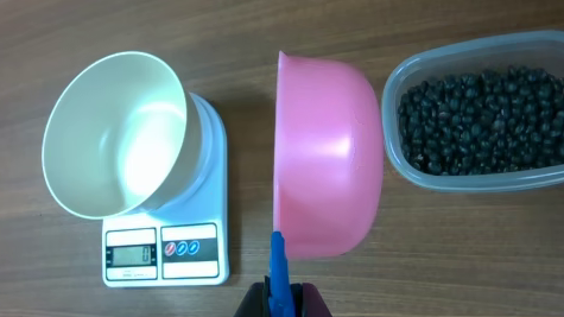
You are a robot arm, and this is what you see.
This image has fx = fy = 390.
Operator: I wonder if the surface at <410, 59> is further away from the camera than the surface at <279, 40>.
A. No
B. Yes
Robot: A. No
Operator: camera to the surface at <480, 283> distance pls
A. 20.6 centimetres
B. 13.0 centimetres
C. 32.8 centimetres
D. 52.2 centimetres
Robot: C. 32.8 centimetres
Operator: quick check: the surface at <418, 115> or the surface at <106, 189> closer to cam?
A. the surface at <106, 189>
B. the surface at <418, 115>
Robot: B. the surface at <418, 115>
